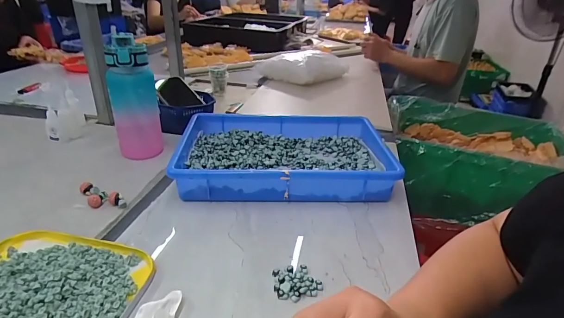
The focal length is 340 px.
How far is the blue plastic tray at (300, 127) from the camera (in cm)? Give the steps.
Edge pixels: (167, 165), (403, 169)
Actual size ≈ 43.5 cm
Apparent size = √((403 - 167)² + (169 - 165)²) = 236 px
Distance = focal length · actual size / apparent size = 340 · 43.5 / 236 = 62.7 cm
